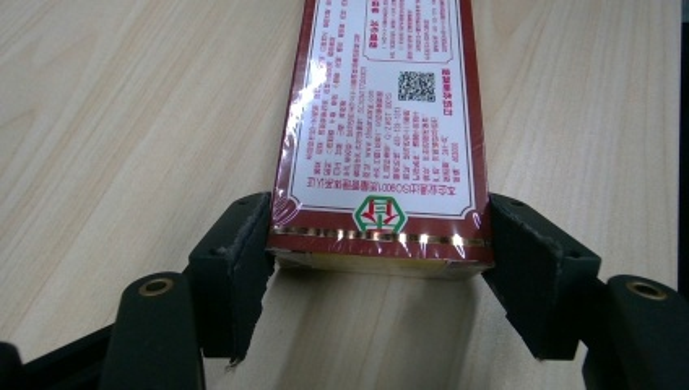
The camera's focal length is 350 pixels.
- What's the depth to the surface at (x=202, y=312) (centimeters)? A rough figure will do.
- 7 centimeters, roughly.
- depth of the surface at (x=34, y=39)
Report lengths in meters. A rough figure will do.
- I'd say 0.15 meters.
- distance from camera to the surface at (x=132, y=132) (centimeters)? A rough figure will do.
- 14 centimeters or so.
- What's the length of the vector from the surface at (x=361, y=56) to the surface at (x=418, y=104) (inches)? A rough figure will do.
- Approximately 1 inch.
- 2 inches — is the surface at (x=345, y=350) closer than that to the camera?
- No
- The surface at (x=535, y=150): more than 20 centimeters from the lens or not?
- No
